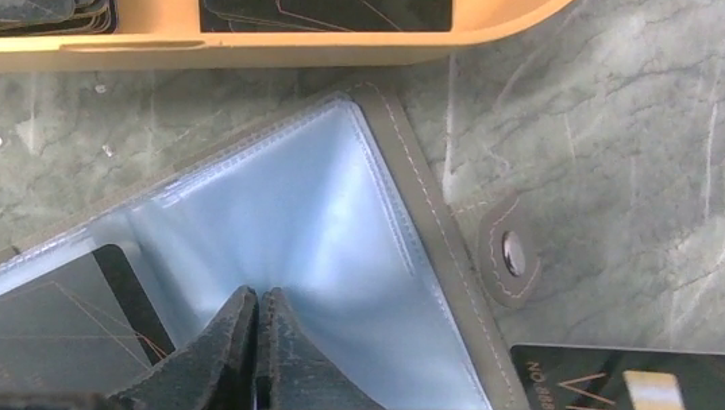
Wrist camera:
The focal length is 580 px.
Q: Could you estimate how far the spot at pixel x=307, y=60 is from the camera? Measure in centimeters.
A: 12.8 centimeters
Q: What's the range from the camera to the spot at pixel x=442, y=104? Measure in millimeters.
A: 158 millimeters
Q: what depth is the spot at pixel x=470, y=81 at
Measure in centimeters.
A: 15.9 centimeters
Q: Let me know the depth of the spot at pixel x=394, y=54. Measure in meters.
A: 0.124 meters
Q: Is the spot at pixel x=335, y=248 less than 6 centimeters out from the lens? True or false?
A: False
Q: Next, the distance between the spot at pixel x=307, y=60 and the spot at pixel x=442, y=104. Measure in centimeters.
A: 4.5 centimeters
